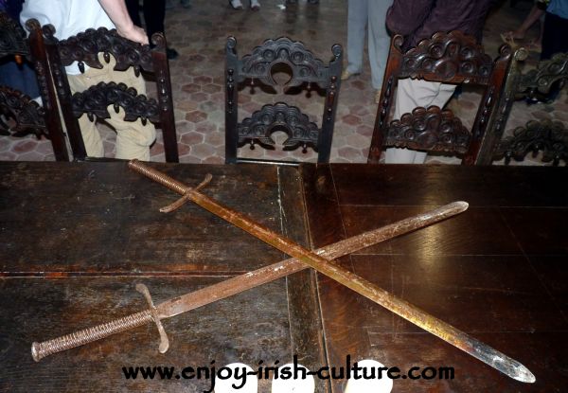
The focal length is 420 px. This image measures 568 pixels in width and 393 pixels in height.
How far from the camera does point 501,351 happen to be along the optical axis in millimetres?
1200

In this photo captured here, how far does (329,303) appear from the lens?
1308mm

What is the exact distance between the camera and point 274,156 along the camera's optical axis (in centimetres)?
370

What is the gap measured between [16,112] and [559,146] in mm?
2560

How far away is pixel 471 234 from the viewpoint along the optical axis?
1553 mm

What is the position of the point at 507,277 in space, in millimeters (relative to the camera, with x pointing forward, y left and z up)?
(1403, -741, -270)

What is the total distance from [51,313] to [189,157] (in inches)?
98.9

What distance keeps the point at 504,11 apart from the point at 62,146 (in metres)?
7.68

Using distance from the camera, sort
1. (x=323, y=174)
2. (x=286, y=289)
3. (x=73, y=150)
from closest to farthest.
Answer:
(x=286, y=289), (x=323, y=174), (x=73, y=150)

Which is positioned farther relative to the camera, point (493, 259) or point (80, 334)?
point (493, 259)

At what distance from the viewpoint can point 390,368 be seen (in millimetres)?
1155

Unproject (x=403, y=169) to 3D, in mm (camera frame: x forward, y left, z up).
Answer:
(1818, -514, 114)

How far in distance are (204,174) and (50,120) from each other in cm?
87

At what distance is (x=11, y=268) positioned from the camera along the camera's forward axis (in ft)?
4.33

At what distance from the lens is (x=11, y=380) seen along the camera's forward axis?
3.54 ft

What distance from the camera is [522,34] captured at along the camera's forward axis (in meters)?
6.12

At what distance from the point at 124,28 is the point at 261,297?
6.38 ft

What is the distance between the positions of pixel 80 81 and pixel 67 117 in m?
0.66

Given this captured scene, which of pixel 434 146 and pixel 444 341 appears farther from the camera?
pixel 434 146

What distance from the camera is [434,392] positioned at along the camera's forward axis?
1115 millimetres

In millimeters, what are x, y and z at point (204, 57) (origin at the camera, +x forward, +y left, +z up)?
(5176, 965, 1699)

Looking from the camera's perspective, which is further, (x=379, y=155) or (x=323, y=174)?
(x=379, y=155)

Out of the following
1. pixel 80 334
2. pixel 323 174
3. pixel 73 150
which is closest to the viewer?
pixel 80 334
